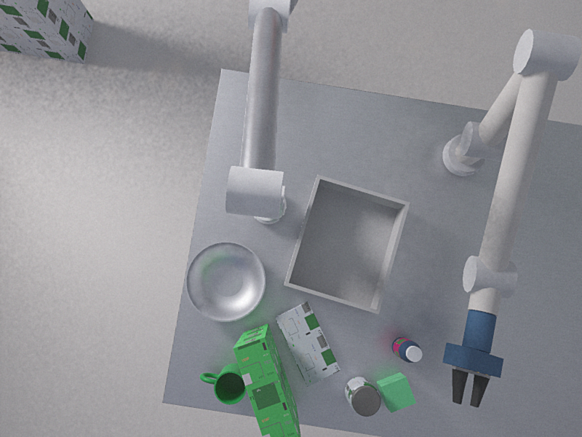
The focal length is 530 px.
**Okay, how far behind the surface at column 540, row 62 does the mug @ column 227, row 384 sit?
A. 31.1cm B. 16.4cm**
A

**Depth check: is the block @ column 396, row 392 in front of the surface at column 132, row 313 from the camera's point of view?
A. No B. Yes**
B

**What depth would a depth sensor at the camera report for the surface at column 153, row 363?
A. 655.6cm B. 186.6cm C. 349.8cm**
B

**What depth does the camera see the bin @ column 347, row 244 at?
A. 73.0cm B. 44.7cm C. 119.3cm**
C

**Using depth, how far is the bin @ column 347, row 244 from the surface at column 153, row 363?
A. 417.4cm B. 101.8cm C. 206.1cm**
B

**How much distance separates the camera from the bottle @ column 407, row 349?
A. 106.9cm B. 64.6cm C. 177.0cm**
A

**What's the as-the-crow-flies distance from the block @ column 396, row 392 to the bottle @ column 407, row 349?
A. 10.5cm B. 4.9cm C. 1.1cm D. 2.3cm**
A

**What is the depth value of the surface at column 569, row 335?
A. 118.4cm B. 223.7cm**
A

